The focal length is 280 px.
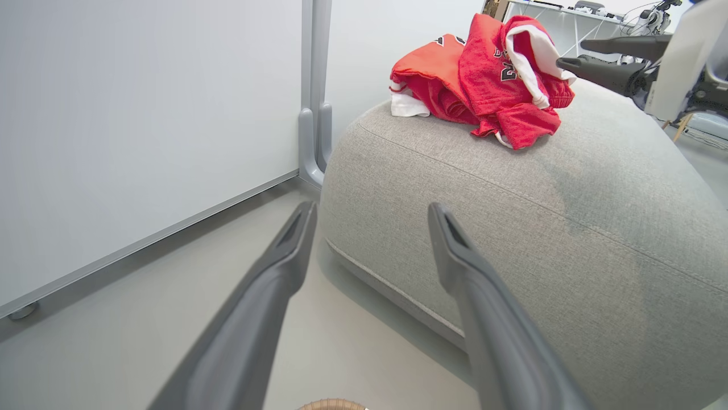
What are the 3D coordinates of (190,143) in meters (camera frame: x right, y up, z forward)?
(-0.300, 0.091, 0.471)

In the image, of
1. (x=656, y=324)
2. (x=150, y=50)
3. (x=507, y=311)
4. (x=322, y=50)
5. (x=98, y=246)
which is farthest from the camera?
(x=322, y=50)

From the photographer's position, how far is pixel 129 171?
1.357 ft

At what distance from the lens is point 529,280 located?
0.297m

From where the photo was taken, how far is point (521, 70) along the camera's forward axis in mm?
309

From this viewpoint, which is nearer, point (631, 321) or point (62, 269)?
point (631, 321)

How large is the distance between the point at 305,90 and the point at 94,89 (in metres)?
0.374

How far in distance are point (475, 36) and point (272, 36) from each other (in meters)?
0.362

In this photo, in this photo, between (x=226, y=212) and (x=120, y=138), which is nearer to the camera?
(x=120, y=138)

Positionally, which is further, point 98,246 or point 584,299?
point 98,246

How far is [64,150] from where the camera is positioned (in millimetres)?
338

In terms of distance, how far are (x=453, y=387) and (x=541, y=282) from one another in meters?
0.258

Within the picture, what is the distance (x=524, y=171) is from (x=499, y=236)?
3.24 inches

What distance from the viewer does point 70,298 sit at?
442 mm

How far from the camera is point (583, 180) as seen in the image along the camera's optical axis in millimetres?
307

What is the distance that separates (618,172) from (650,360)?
0.672 ft

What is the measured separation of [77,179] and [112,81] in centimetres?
14.5

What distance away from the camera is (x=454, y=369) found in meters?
0.453

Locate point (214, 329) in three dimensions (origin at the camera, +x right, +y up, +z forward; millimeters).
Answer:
(-32, -29, 58)

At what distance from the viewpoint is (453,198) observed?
1.074 ft

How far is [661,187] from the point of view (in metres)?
0.312

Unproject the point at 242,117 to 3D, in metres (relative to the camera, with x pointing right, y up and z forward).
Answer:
(-0.234, 0.152, 0.531)

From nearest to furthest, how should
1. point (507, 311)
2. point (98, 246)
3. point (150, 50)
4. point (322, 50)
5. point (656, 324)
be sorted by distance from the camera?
point (507, 311)
point (656, 324)
point (150, 50)
point (98, 246)
point (322, 50)
